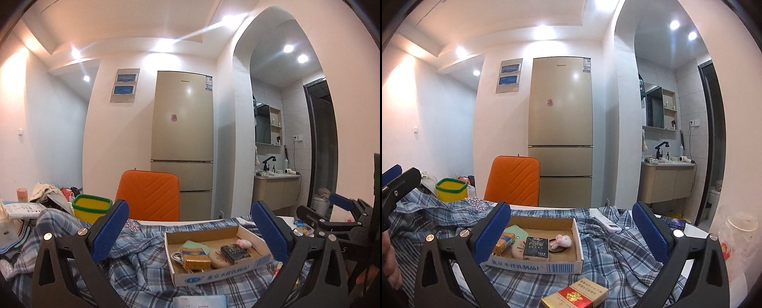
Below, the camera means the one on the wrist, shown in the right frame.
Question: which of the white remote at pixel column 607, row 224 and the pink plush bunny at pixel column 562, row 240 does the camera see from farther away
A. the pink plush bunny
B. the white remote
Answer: B

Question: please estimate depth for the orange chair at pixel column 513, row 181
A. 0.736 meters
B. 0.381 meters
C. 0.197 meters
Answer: A

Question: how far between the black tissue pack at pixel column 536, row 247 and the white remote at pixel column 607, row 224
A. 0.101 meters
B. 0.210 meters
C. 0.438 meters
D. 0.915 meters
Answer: B

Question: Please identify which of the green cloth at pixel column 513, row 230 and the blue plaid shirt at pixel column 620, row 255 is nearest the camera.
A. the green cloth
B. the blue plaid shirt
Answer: B

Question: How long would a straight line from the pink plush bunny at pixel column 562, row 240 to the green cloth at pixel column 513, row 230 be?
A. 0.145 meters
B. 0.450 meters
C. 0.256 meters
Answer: A

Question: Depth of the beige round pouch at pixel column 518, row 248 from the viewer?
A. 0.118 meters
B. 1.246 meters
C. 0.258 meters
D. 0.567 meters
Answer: C

